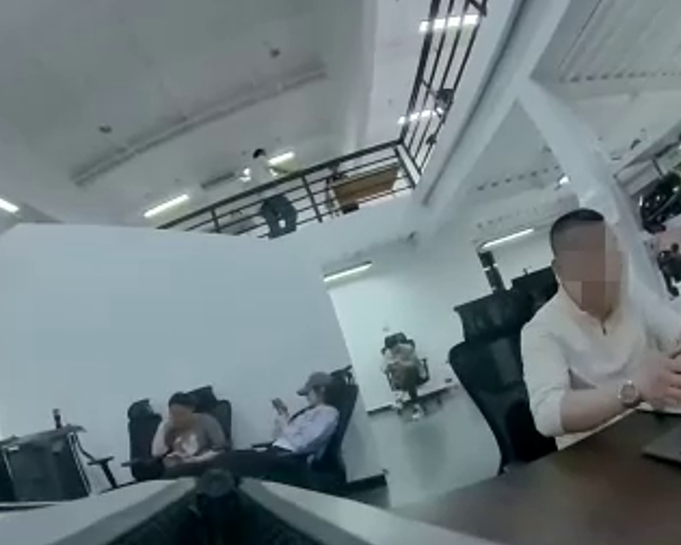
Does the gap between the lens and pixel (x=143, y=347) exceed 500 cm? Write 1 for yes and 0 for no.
0

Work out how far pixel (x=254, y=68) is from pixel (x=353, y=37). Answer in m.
Approx. 1.863 m

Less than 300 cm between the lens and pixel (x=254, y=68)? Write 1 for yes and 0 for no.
0

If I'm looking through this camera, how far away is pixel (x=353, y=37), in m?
Approx. 4.875 m

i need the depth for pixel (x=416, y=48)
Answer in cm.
Approx. 608.7 cm

